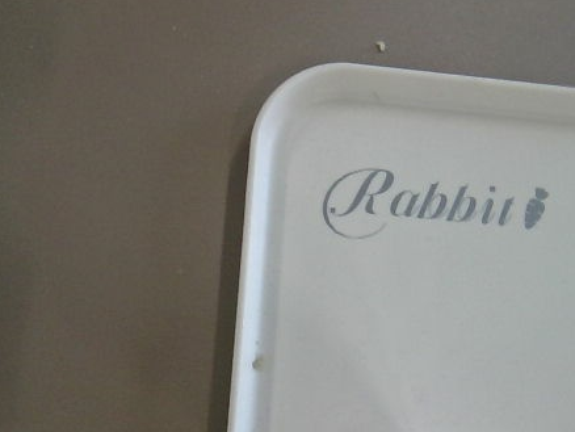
please estimate depth for point x=173, y=422
A rough figure will do.
21 centimeters
What is the depth value of point x=404, y=101? A rough figure will do.
24 centimeters
Determine whether point x=423, y=217 is located at a distance greater than 60 centimeters from the camera. Write 1 for yes and 0 for no.
0
point x=331, y=240 further than 18 centimeters from cam
Write 1 for yes and 0 for no.
1
